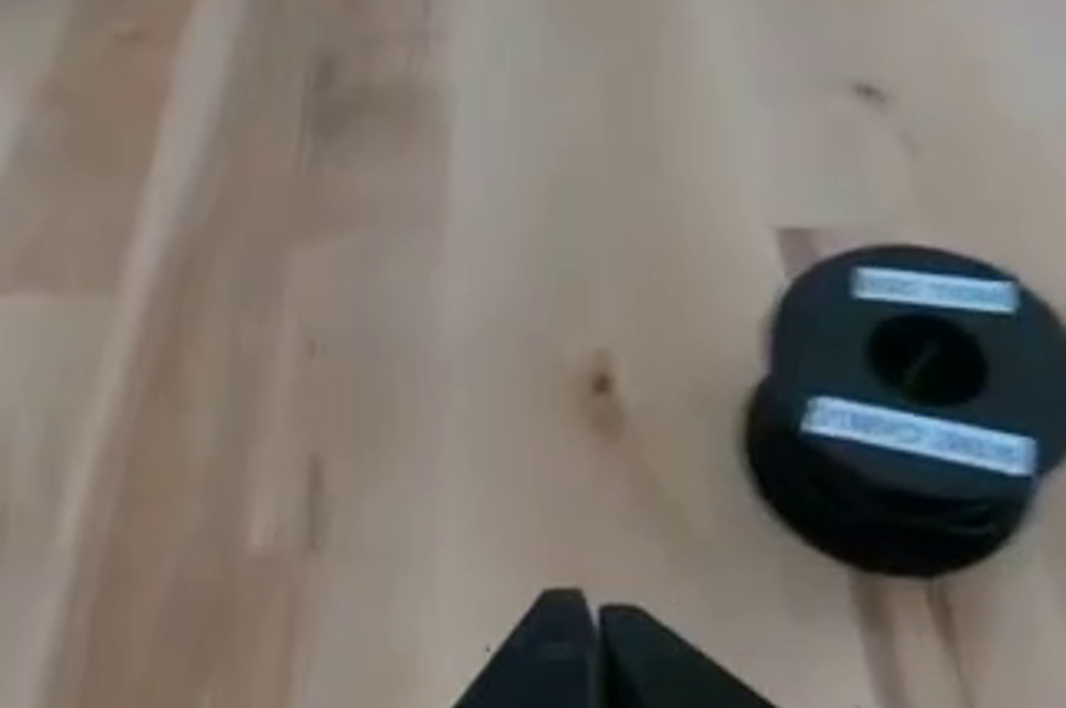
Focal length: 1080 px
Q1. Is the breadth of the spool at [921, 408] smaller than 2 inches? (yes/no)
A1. no

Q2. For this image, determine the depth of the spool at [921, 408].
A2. 8.4 inches

